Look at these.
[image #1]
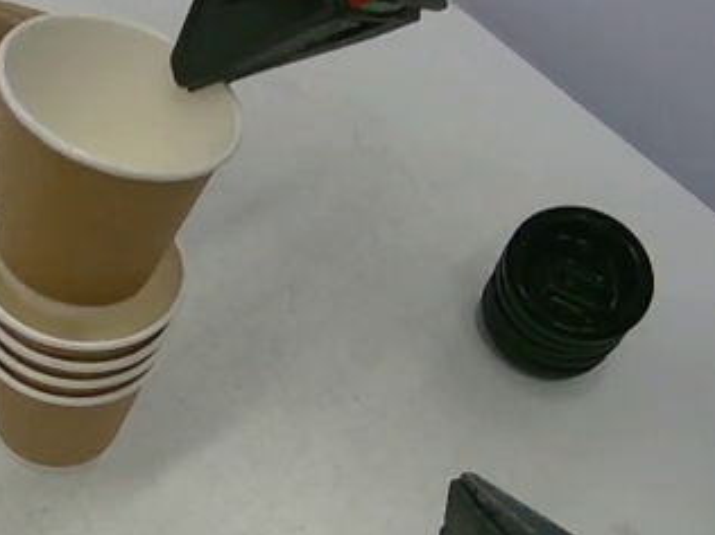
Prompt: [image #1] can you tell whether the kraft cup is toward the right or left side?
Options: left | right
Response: left

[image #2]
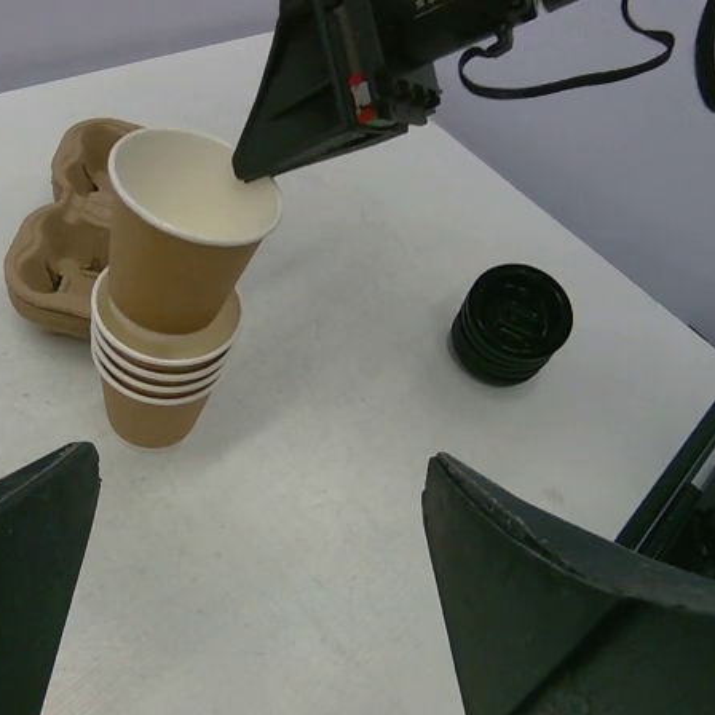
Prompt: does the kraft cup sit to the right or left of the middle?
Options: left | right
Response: left

